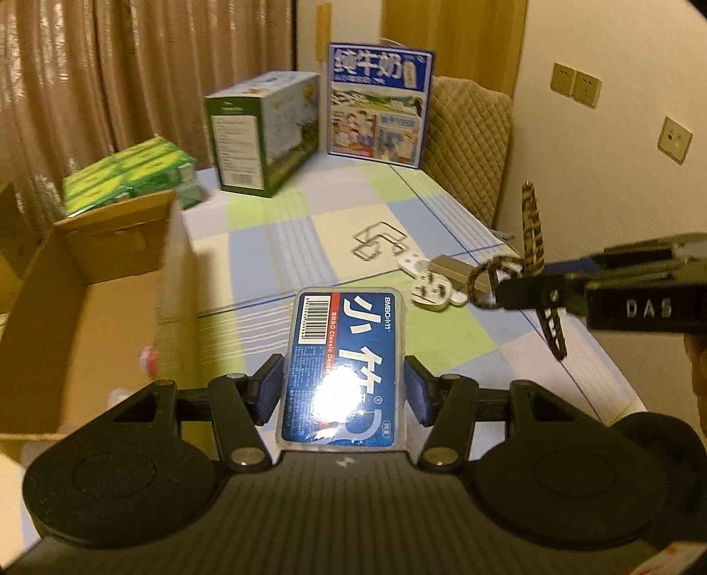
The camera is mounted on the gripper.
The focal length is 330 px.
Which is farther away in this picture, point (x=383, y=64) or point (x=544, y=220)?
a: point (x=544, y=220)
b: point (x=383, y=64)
a
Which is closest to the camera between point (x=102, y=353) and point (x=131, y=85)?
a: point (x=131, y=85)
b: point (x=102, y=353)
b
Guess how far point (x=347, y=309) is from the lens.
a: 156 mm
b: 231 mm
a
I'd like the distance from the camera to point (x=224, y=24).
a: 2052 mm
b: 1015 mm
b
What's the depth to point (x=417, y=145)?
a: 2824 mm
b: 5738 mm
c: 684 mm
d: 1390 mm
c
